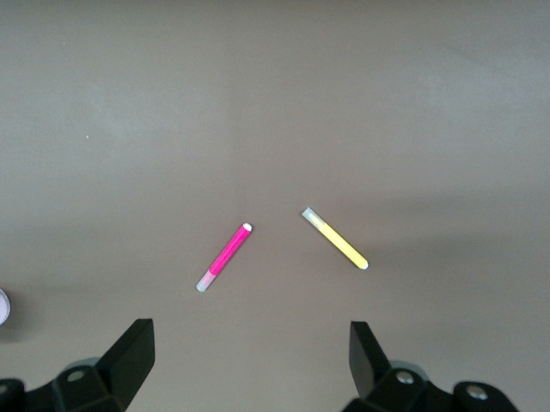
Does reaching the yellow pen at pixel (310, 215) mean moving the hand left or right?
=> right
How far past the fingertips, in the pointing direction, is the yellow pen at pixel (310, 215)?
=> 13 in
